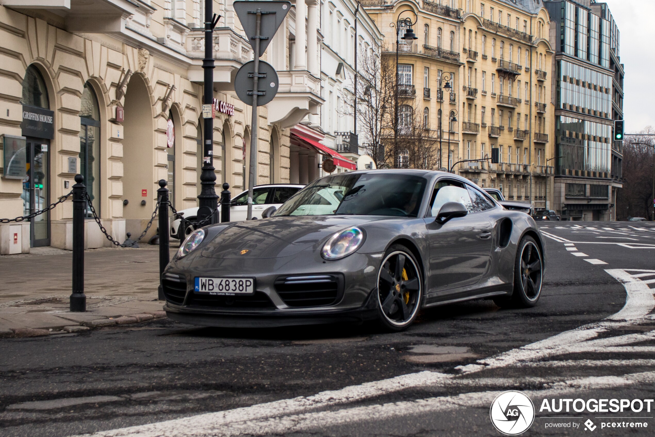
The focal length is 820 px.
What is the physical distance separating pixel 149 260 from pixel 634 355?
10.7m

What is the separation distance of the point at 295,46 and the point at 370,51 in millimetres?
27788

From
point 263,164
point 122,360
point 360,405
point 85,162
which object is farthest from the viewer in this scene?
point 263,164

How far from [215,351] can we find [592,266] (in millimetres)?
8856

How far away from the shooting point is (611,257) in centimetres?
1490

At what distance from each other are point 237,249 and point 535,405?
2.77 m

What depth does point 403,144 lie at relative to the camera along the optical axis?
4512 cm

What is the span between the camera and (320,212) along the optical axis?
22.1ft

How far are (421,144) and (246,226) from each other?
1664 inches

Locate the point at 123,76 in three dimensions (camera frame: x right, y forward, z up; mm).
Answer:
(-4709, 18859, 3269)

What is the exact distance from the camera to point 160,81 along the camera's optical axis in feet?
68.5

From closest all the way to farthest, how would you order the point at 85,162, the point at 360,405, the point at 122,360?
1. the point at 360,405
2. the point at 122,360
3. the point at 85,162

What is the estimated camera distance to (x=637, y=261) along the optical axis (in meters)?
13.6

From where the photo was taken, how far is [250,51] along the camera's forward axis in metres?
25.8

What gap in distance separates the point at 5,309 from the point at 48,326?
1158mm

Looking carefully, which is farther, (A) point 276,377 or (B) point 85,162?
(B) point 85,162

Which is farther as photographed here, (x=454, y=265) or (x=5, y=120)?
(x=5, y=120)

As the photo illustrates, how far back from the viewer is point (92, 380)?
171 inches

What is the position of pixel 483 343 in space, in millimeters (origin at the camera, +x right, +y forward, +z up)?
(1028, 5402, -826)

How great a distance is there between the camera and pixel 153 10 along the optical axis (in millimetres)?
19797

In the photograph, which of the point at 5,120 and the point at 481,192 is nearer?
the point at 481,192

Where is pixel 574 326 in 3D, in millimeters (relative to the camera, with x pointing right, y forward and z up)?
(1862, 6164, -812)

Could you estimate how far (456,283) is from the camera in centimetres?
677
